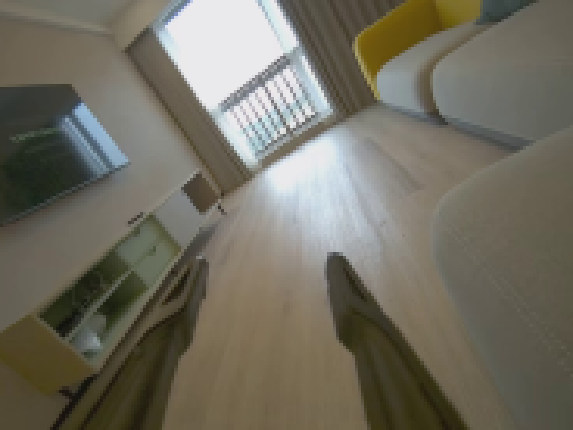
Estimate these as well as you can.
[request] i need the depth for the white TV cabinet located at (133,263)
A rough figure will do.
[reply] About 150 centimetres from the camera.
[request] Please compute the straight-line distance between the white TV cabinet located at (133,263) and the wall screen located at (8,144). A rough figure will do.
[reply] Around 93 centimetres.
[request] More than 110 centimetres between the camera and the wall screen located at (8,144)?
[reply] Yes
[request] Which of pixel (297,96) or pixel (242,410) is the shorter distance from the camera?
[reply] Closer: pixel (242,410)
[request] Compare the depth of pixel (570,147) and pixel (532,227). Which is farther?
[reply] Pixel (570,147) is further away.
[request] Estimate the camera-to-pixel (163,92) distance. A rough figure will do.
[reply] Looks like 318 centimetres.
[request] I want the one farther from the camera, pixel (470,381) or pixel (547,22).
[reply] Pixel (547,22) is the more distant one.
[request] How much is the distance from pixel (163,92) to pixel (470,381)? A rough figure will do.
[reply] About 354 centimetres.
